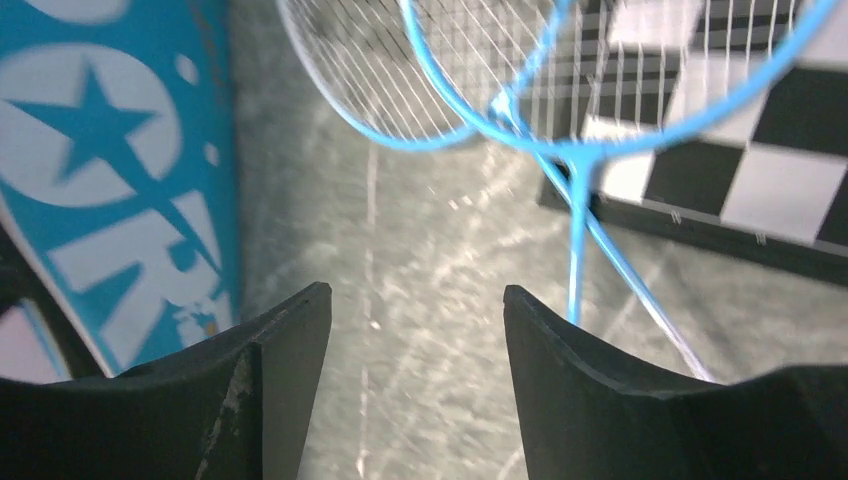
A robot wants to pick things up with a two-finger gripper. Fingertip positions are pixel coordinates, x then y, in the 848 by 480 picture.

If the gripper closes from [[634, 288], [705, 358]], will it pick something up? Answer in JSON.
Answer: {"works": false, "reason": "too_narrow"}

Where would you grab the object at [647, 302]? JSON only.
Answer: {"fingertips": [[645, 333], [696, 314]]}

